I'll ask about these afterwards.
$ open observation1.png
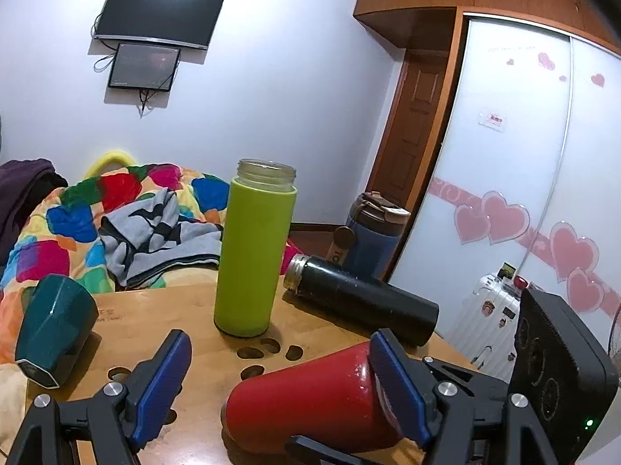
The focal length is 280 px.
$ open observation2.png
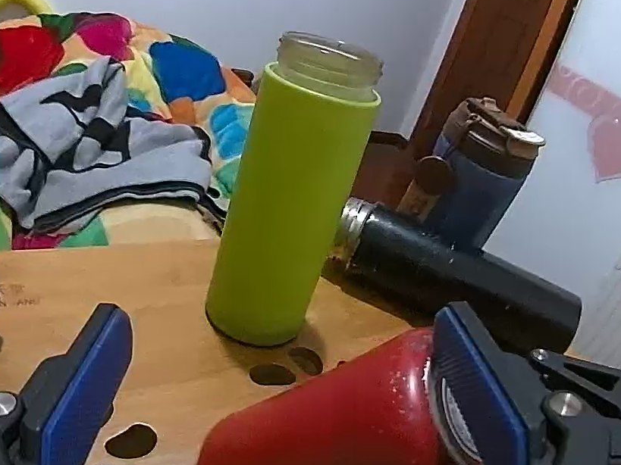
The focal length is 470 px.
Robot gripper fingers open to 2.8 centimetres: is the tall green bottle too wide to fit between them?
yep
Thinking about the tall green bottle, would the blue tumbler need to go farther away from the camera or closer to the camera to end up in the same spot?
closer
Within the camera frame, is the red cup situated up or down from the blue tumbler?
down
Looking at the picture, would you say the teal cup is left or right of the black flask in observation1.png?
left
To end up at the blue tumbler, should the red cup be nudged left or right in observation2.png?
right
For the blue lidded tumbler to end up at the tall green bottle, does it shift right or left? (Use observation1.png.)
left
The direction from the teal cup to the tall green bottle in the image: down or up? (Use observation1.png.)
up
